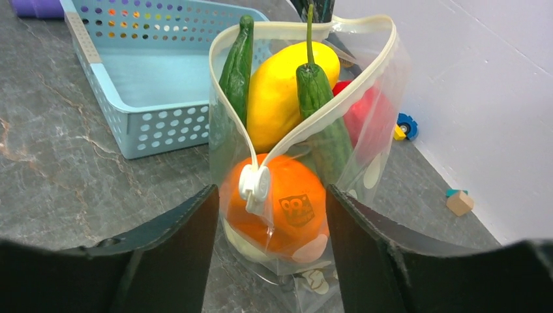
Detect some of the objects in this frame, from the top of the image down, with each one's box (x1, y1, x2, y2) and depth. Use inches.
1. light blue plastic basket: [61, 0, 268, 159], 15.8 in
2. yellow toy mango: [247, 42, 340, 153], 7.9 in
3. blue yellow toy car: [397, 113, 418, 140], 24.1 in
4. small wooden block: [394, 125, 406, 141], 23.2 in
5. orange toy pumpkin: [221, 155, 329, 263], 6.6 in
6. small wooden block: [446, 191, 474, 216], 19.8 in

